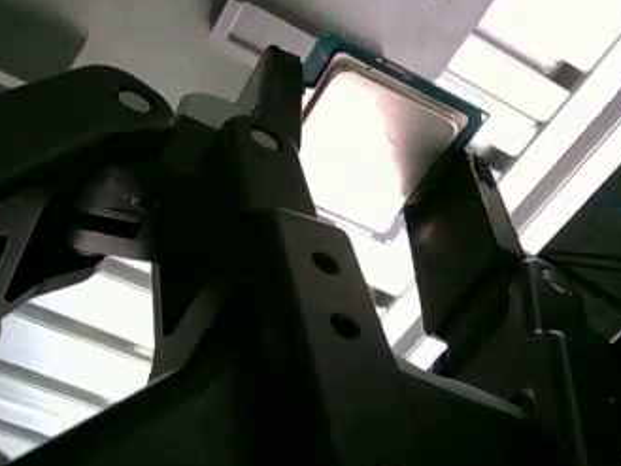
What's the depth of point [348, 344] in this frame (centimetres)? Depth: 7.8 cm.
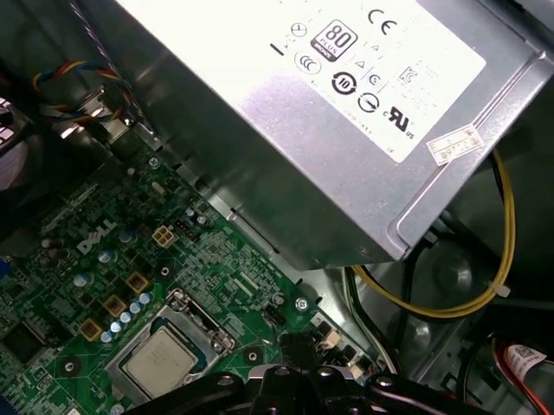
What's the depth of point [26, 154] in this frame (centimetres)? Depth: 15.4 cm.
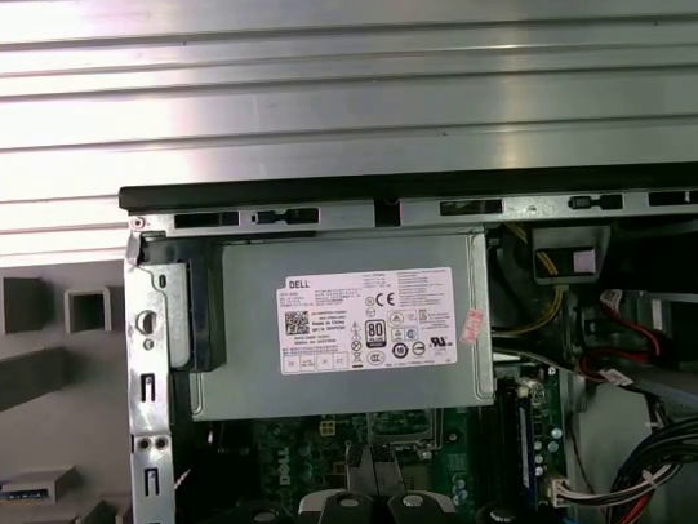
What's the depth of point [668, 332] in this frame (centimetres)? Depth: 35.5 cm.
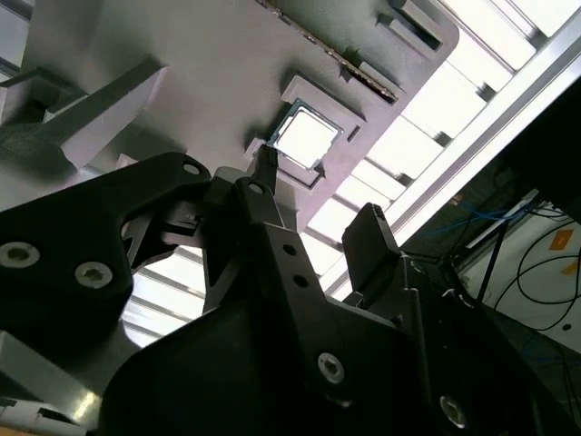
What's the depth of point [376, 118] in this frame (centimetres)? Depth: 24.1 cm.
